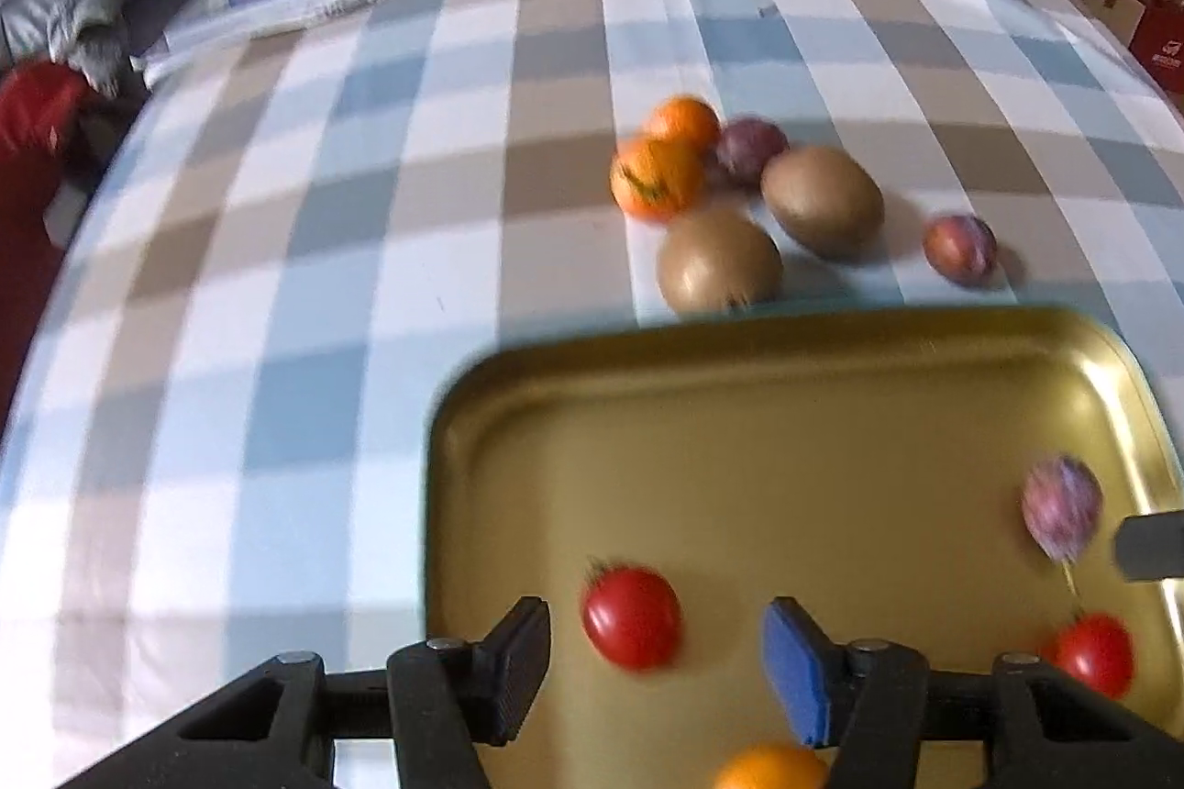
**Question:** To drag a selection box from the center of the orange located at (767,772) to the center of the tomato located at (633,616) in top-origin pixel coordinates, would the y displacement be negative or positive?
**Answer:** negative

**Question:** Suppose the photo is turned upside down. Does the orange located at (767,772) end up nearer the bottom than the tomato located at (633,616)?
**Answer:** no

